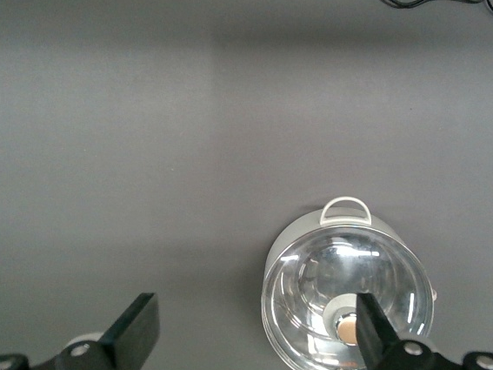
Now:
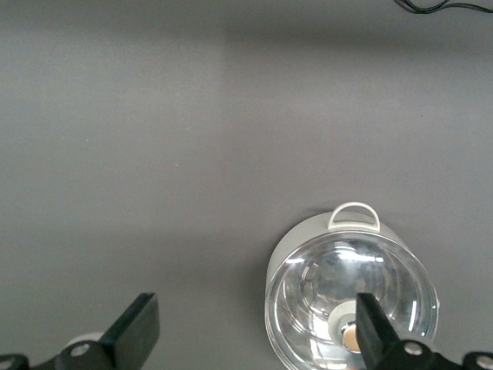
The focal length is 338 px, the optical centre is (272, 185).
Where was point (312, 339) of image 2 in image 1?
[309, 335]
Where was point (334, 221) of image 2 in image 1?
[325, 216]
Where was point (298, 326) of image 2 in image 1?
[296, 321]
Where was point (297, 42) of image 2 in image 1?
[283, 43]
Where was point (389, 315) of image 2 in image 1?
[387, 312]
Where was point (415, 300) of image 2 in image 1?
[411, 292]
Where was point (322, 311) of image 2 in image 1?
[321, 307]
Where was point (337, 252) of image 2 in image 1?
[333, 248]
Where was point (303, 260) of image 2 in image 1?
[297, 257]
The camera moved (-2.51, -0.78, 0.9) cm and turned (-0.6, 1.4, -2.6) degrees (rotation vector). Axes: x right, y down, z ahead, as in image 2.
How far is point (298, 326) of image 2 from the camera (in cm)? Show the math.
Same point in image 1: (296, 321)
Lens distortion: small
Corrected for the turn = (296, 321) rotated by (0.6, -1.4, 2.6) degrees = (282, 317)
Parallax in x = 282 - 298 = -16 px
Pixels from centre = 282 - 272 = 10 px
Depth = (focal length × move right - pixels from centre × move ahead) / parallax = (338 × (-2.51) - 10 × 0.9) / (-16) = (-848.38 - 9) / (-16) = -857.38 / (-16) = 53.6 cm
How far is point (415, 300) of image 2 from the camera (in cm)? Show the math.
Same point in image 1: (411, 292)
Lens distortion: small
Corrected for the turn = (411, 292) rotated by (0.6, -1.4, 2.6) degrees = (396, 293)
Parallax in x = 396 - 415 = -19 px
Pixels from centre = 396 - 272 = 124 px
Depth = (focal length × move right - pixels from centre × move ahead) / parallax = (338 × (-2.51) - 124 × 0.9) / (-19) = (-848.38 - 111.6) / (-19) = -959.98 / (-19) = 50.5 cm
